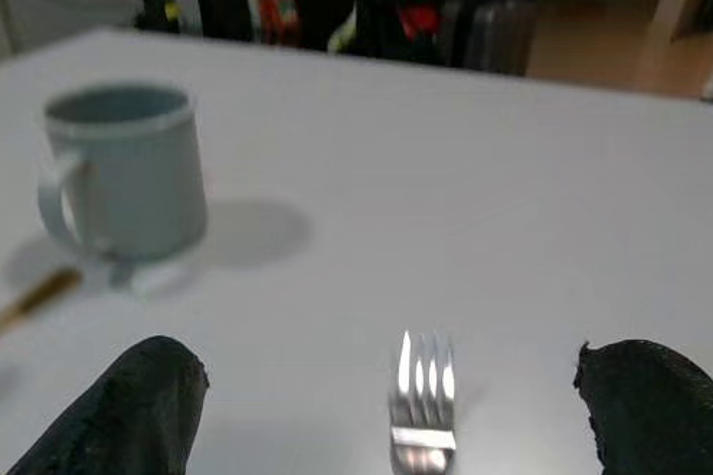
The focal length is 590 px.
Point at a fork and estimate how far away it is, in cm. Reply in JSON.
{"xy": [421, 400], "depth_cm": 25.1}
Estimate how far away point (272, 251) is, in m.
0.355
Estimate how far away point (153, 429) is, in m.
0.080
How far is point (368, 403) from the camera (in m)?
0.258
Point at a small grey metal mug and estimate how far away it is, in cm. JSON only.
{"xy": [124, 141], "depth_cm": 29.4}
